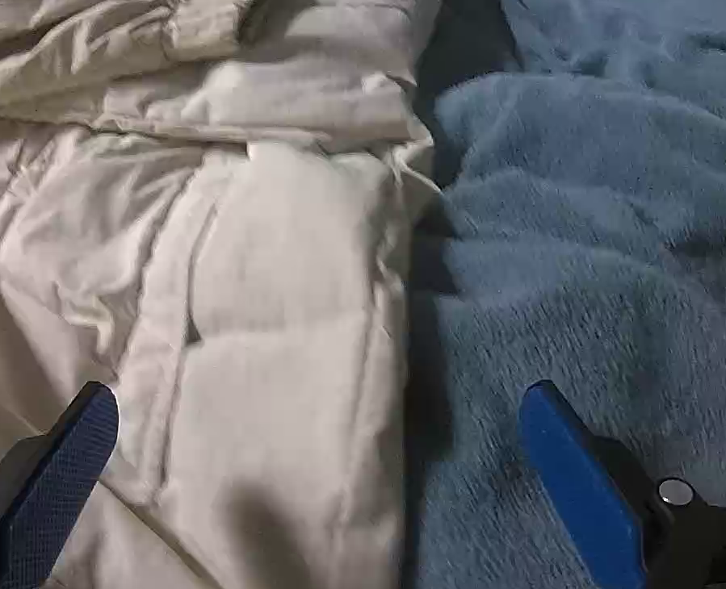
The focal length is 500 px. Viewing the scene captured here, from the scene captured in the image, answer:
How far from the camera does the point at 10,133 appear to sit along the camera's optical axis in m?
0.265

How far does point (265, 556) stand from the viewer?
10.8 centimetres

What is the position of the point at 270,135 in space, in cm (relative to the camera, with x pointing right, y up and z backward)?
(-4.6, 7.8, -23.4)

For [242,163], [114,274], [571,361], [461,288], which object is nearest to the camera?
[571,361]

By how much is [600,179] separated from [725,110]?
0.129 metres

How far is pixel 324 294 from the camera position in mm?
145

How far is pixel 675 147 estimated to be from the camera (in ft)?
0.646

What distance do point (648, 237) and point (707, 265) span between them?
0.141 feet

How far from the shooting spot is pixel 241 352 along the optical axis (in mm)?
152

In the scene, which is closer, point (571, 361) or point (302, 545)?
point (302, 545)

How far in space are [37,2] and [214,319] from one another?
0.276 metres

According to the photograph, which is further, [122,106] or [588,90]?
[122,106]

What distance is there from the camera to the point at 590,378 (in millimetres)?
132

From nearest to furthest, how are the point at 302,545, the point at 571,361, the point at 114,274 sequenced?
the point at 302,545
the point at 571,361
the point at 114,274

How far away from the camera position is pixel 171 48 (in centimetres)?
24.3

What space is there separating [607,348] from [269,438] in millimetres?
100

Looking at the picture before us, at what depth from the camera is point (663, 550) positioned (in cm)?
5.9

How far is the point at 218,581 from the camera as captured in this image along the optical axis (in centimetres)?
11.0

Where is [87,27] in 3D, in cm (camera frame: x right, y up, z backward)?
(-16.7, 16.2, -23.8)

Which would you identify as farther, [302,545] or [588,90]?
[588,90]

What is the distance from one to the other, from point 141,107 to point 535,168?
0.708 feet

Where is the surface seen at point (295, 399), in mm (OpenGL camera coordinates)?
(-18, -29, -131)

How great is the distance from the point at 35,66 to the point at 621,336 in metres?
0.338
